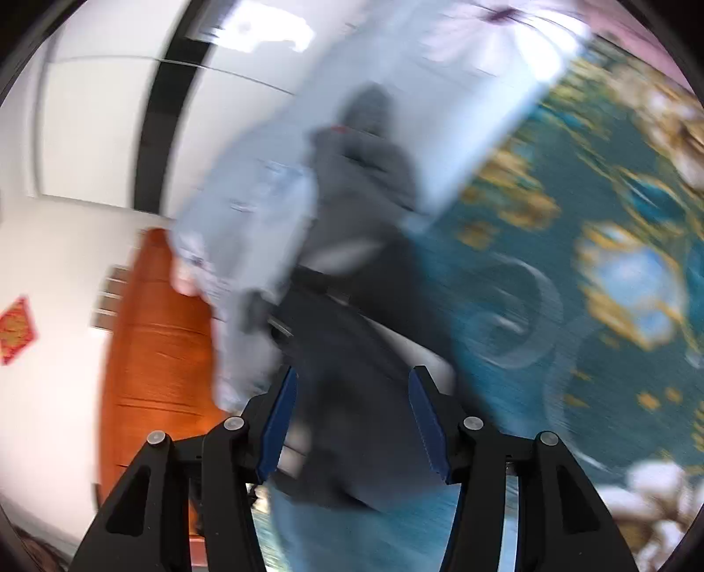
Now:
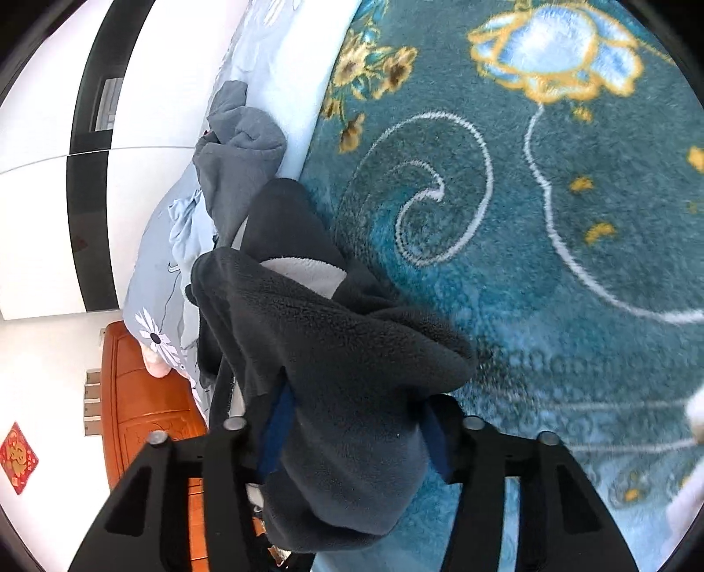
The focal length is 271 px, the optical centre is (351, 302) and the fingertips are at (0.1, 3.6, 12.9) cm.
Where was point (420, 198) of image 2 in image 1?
[507, 323]
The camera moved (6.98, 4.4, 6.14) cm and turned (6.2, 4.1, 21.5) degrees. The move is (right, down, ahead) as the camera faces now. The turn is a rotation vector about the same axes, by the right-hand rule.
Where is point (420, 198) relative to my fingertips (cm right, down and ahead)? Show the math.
Same point in image 1: (507, 323)
Lens distortion: large, but it has little effect on this depth
Corrected for the turn = (507, 323) rotated by (-6.2, -4.1, -21.5) degrees = (485, 297)
Disparity in y = 297 - 198 = 99 px
Pixels from centre = 297 - 302 = -5 px
Depth = (focal length * move down - pixels from centre * move ahead) / disparity = (271 * 4.4 - (-5) * 6.14) / 99 = (1192.4 - (-30.7)) / 99 = 1223.1 / 99 = 12.4 cm
Right of the camera: about 3.4 cm
Down from the camera: about -5.1 cm
From the fingertips = (right, down, depth) - fingertips = (3.4, -5.1, 12.4) - (0.1, 3.6, 12.9) = (3.3, -8.7, -0.5) cm
Is that point where the fingertips would close? no
